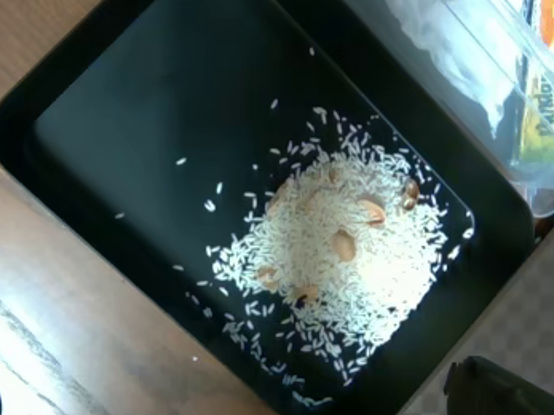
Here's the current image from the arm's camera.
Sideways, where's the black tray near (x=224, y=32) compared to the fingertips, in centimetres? 0.3 centimeters right
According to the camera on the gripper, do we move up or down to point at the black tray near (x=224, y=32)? up
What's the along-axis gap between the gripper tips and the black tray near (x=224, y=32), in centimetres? 25.1 centimeters
